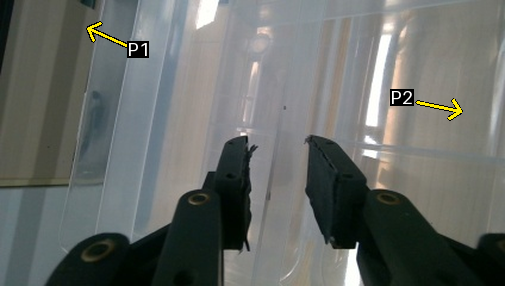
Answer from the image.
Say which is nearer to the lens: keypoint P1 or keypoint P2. keypoint P2
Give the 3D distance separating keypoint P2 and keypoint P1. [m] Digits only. 1.432
